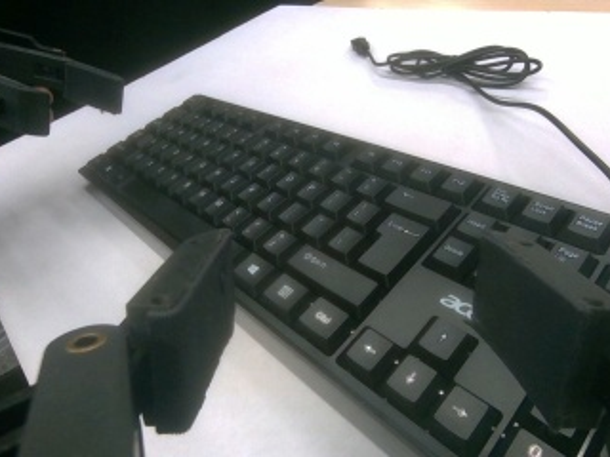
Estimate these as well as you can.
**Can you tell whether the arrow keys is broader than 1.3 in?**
no

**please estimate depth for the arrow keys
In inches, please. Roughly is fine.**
6 in

